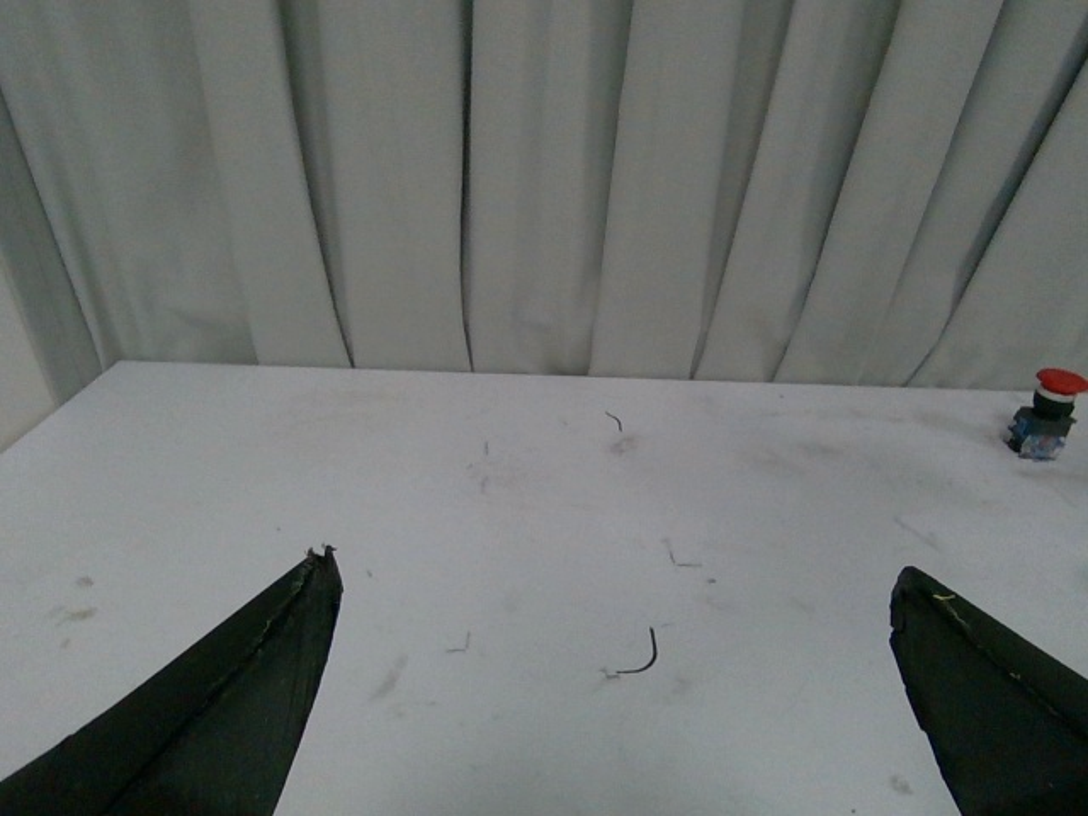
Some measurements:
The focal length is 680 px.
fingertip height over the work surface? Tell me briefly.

The drop is 0.262 metres.

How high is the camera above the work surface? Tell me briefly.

The camera is at 0.333 metres.

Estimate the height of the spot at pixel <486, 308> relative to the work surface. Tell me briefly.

It's 0.081 metres up.

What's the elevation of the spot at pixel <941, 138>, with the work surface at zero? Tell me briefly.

Its height is 0.256 metres.

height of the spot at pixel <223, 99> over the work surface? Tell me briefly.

It's 0.262 metres up.

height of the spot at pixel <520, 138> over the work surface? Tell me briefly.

It's 0.240 metres up.

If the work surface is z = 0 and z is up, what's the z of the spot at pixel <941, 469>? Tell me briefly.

It's 0.000 metres up.

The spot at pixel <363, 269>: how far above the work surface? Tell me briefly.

Its height is 0.119 metres.

